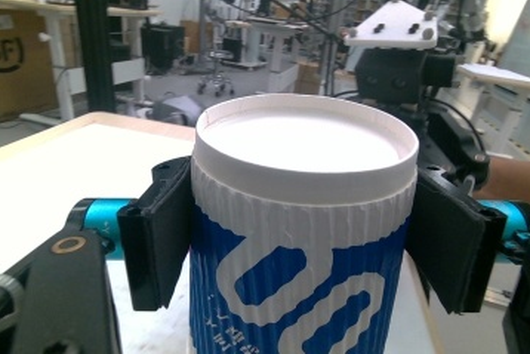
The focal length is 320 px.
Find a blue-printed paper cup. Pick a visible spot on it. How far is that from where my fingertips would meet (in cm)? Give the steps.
Where the fingertips would meet: at (292, 197), depth ≈ 11.4 cm
Blue-printed paper cup: at (302, 168), depth ≈ 7.3 cm
Ahead = object depth − fingertip depth = 7.3 − 11.4 = -4.1 cm
Right of the fingertips ≈ -0.1 cm
Down from the fingertips ≈ -0.9 cm
Total distance = √(ahead² + right² + down²) = √((-4.1)² + (-0.1)² + (-0.9)²) = 4.2 cm
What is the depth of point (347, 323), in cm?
7.9
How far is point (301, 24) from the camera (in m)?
1.49
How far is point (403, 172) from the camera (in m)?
0.07
